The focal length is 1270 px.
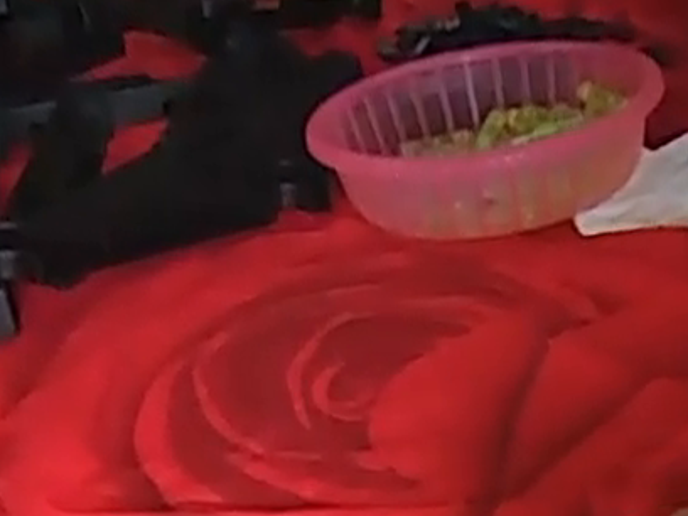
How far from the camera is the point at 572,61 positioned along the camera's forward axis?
0.673 meters

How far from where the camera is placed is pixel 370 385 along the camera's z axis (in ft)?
1.592

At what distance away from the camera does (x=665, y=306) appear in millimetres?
507

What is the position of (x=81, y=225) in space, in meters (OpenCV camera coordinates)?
(-0.115, -0.014, 0.588)

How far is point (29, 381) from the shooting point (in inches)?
20.49

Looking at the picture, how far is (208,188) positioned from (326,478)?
233mm

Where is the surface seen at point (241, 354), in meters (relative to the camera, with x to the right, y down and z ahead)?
(-0.040, 0.039, 0.523)

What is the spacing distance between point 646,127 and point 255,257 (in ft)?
0.650

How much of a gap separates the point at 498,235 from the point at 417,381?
11.5cm

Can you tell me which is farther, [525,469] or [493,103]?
[493,103]

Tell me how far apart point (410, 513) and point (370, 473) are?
3.1 cm

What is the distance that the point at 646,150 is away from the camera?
0.628 meters

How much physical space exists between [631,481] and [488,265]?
6.81 inches

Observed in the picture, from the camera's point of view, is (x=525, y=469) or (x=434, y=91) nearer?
(x=525, y=469)

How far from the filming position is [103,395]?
505 millimetres

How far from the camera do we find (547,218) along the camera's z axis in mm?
577

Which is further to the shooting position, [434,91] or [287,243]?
[434,91]

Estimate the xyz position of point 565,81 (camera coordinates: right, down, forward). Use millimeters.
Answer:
(121, -96, 688)

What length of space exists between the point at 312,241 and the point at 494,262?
0.304 ft

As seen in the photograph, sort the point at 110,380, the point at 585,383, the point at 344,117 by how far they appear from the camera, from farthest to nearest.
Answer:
the point at 344,117 > the point at 110,380 > the point at 585,383

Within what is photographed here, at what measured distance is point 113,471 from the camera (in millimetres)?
456

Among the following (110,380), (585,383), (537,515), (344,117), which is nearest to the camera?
(537,515)

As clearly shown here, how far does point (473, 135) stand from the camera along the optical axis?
673 mm
